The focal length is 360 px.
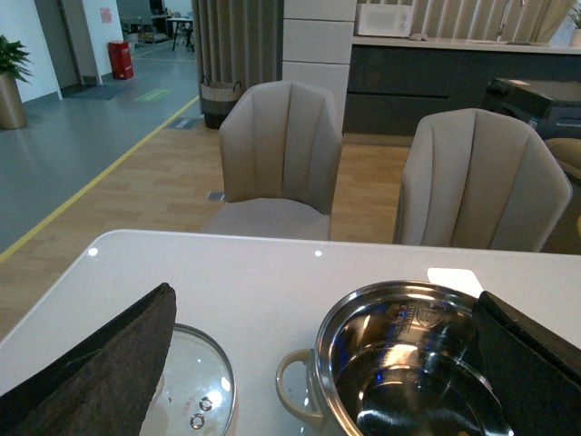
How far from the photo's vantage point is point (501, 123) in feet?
3.58

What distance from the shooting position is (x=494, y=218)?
1.15 metres

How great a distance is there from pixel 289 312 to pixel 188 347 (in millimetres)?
166

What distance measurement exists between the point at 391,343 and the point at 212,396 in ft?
0.76

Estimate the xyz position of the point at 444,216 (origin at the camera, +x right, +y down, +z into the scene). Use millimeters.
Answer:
(504, -23, 1176)

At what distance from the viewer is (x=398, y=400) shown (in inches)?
16.31

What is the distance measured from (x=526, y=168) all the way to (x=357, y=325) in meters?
0.95

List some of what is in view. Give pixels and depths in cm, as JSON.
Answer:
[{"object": "pot", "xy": [364, 296], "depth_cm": 41.8}]

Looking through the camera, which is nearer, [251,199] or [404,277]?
[404,277]

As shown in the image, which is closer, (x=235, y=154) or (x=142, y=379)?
(x=142, y=379)

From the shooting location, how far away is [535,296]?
64.9cm

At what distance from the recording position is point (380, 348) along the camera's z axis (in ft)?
1.42

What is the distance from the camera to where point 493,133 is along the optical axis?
109.5 centimetres

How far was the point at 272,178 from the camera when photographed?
5.093 ft

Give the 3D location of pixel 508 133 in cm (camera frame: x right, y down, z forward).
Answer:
(66.2, -27.4, 108.5)

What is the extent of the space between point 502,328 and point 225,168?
4.727ft

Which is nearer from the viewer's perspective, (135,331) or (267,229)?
(135,331)

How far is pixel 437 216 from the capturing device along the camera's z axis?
116.9 cm
